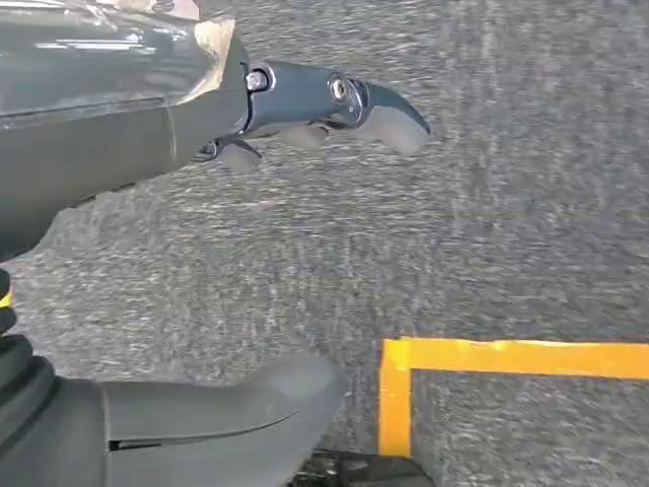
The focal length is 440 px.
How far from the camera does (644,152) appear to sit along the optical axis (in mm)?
500

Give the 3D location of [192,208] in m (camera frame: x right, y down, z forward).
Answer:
(-0.184, -0.049, 0.604)

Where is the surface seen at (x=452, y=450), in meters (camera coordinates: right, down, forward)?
(0.141, 0.228, 0.473)

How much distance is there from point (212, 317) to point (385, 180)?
285mm

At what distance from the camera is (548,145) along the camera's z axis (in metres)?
0.525

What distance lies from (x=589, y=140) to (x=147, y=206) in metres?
0.584

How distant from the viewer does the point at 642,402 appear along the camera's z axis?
447mm

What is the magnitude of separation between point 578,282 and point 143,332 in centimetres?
54.2

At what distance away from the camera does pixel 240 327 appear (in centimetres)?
55.3

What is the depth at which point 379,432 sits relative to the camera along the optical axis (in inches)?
19.39

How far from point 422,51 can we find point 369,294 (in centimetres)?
33.5

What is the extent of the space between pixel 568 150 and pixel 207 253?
0.472 m

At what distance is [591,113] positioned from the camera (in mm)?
522

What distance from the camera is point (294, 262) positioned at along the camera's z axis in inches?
21.94

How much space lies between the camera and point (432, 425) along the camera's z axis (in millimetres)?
483

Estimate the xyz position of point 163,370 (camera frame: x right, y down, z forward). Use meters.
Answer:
(-0.210, 0.166, 0.563)

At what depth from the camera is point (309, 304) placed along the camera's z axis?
21.30 inches

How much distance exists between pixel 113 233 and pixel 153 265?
0.085 meters
